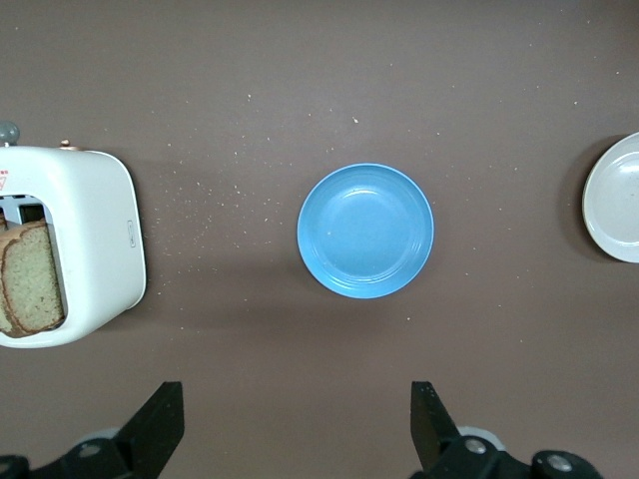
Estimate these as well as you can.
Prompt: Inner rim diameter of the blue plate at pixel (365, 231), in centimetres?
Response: 18

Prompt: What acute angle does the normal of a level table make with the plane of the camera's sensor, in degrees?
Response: 81

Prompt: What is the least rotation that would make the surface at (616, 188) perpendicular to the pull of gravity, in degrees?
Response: 9

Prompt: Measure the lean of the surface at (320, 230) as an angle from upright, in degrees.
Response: 83

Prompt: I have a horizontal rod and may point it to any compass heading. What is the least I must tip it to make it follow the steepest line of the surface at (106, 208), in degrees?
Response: 90

